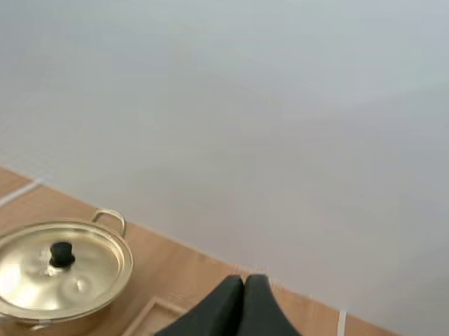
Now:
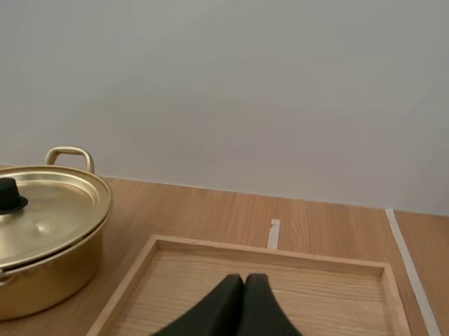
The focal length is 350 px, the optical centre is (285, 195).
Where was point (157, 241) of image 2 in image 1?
[155, 303]
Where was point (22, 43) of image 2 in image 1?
[101, 119]
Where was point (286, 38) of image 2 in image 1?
[294, 174]
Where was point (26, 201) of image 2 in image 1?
[74, 259]
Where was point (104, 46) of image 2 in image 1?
[159, 138]
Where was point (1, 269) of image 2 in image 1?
[50, 320]
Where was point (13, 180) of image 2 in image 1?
[69, 244]
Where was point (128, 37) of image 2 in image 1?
[178, 138]
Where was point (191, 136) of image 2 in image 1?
[204, 215]
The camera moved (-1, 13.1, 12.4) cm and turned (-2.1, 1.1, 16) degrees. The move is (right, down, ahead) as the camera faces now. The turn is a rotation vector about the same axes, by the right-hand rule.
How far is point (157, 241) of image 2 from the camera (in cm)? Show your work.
In image 1: (155, 303)
Lens distortion: small
With the camera's turn undone = (155, 303) rotated by (2.1, -1.1, -16) degrees = (182, 322)
Shift in y = 322 - 241 = 81 px
Pixels from centre = 322 - 195 = 127 px
Depth = (focal length × move down - pixels from centre × move ahead) / shift = (350 × 13.1 - 127 × 12.4) / 81 = (4585 - 1574.8) / 81 = 3010.2 / 81 = 37.2 cm
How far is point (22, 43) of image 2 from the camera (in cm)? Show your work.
In image 1: (101, 119)
Lens distortion: small
With the camera's turn undone = (101, 119) rotated by (2.1, -1.1, -16) degrees = (75, 160)
Shift in y = 160 - 43 = 117 px
Pixels from centre = 160 - 195 = -35 px
Depth = (focal length × move down - pixels from centre × move ahead) / shift = (350 × 13.1 - (-35) × 12.4) / 117 = (4585 - (-434)) / 117 = 5019 / 117 = 42.9 cm
